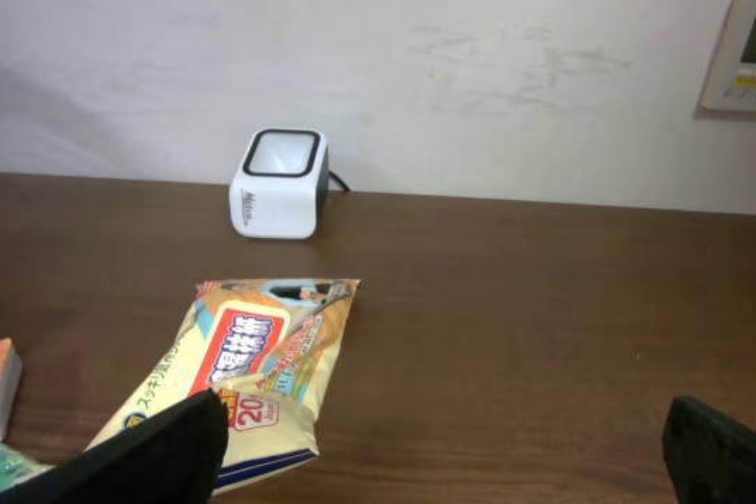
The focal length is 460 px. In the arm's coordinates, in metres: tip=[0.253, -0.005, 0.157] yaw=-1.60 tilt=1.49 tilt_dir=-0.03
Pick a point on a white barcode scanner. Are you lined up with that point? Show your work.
White barcode scanner: pixel (280, 182)
Spot straight below the gripper: below the picture
Offset right in the picture ≈ -0.168 m
Offset up in the picture ≈ 0.383 m
Picture right, in the arm's axes = (cos(yaw), sin(yaw)) = (cos(-1.60), sin(-1.60)) = (-0.029, -1.000)
Picture up, in the arm's axes = (-sin(yaw), cos(yaw)) = (1.000, -0.029)
Move = offset right · picture right + offset up · picture up = -0.168 · (-0.029, -1.000) + 0.383 · (1.000, -0.029) = (0.388, 0.157) m
Target = tip + move = (0.253, -0.005) + (0.388, 0.157) = (0.641, 0.152) m
Distance to move = √(0.388² + 0.157²) = 0.419 m
Lined up (within 0.02 m)? 0.419 ≥ 0.02, so no
